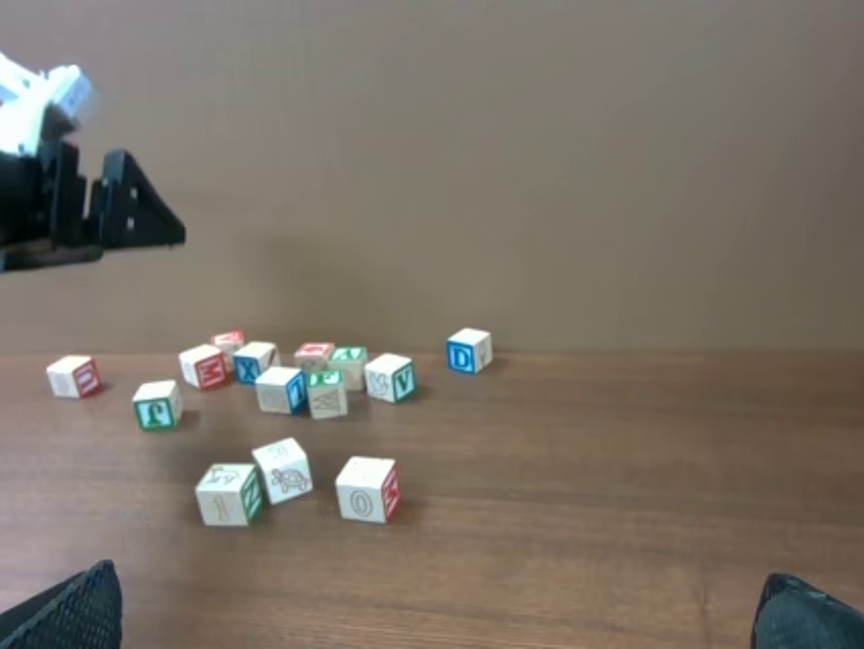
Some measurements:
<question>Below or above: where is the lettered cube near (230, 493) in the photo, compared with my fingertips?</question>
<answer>The lettered cube near (230, 493) appears above the fingertips in the photo.</answer>
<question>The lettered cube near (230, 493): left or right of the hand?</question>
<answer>The answer is left.</answer>
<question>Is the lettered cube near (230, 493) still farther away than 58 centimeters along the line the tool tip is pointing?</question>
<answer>No.</answer>
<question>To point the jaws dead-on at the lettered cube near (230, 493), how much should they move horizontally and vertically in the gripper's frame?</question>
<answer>Shift 13.2 centimeters to the left and 17.4 centimeters down.</answer>
